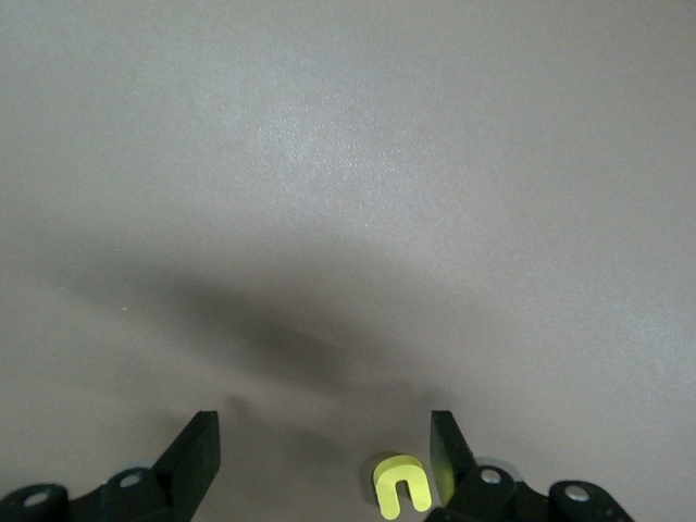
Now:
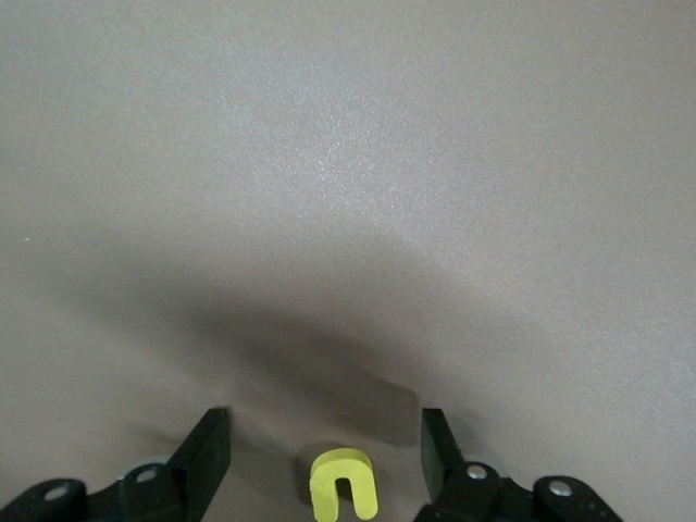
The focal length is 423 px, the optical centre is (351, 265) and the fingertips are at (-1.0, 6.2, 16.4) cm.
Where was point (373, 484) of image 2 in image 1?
[427, 483]
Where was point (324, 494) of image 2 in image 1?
[388, 494]
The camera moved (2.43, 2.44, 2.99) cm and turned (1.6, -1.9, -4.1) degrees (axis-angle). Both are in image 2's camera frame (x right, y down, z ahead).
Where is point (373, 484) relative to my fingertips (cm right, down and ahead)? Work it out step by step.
Match in image 1: (427, 483)
Lens distortion: small
With the camera's turn undone = (427, 483) rotated by (-1.6, 1.9, 4.1) degrees = (426, 505)
Parallax in x = 426 - 373 = 53 px
Pixels from centre = 426 - 351 = 75 px
Depth = (focal length * move right - pixels from centre * move ahead) / parallax = (423 * 2.43 - 75 * 2.99) / 53 = (1027.89 - 224.25) / 53 = 803.64 / 53 = 15.2 cm
Right of the camera = (x - centre x) * depth / focal length = (373 - 351) * 15.2 / 423 = 0.8 cm
Down from the camera = (y - centre y) * depth / focal length = (484 - 265) * 15.2 / 423 = 7.9 cm
From the fingertips = (right, down, depth) - fingertips = (0.8, 7.9, 15.2) - (-1.0, 6.2, 16.4) = (1.8, 1.7, -1.2) cm
Is that point where the fingertips would close? maybe
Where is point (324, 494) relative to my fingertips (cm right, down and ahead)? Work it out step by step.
Match in image 1: (388, 494)
Lens distortion: small
With the camera's turn undone = (388, 494) rotated by (-1.6, 1.9, 4.1) degrees = (386, 513)
Parallax in x = 386 - 324 = 62 px
Pixels from centre = 386 - 351 = 35 px
Depth = (focal length * move right - pixels from centre * move ahead) / parallax = (423 * 2.43 - 35 * 2.99) / 62 = (1027.89 - 104.65) / 62 = 923.24 / 62 = 14.9 cm
Right of the camera = (x - centre x) * depth / focal length = (324 - 351) * 14.9 / 423 = -1.0 cm
Down from the camera = (y - centre y) * depth / focal length = (494 - 265) * 14.9 / 423 = 8.1 cm
From the fingertips = (right, down, depth) - fingertips = (-1.0, 8.1, 14.9) - (-1.0, 6.2, 16.4) = (0.0, 1.9, -1.5) cm
Is that point where the fingertips would close? maybe
